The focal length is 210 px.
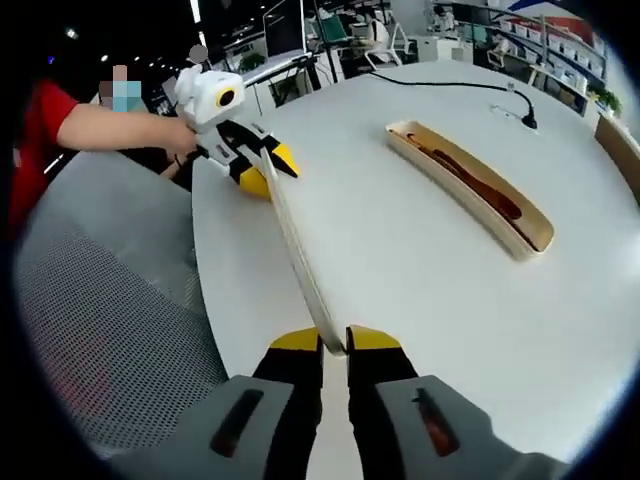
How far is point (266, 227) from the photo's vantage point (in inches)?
9.11

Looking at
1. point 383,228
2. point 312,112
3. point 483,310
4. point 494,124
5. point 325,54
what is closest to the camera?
point 483,310

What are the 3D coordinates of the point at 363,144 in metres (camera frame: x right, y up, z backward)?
(0.047, 0.128, -0.282)

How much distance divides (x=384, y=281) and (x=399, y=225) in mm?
57

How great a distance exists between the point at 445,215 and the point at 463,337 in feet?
0.371

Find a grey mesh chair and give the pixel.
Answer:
(110, 330)

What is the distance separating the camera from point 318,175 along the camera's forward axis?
263 mm

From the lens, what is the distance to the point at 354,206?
216 mm

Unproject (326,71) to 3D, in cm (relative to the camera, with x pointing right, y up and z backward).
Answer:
(-4.1, 151.4, -155.2)

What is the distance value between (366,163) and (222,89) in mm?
197

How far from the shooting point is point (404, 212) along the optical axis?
0.642 feet

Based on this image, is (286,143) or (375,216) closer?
(375,216)

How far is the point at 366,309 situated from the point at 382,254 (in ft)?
0.162

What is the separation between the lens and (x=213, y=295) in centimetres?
19.5

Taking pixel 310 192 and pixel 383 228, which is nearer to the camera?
pixel 383 228

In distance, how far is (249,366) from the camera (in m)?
0.143

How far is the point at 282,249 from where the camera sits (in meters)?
0.207

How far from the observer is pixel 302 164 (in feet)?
0.945
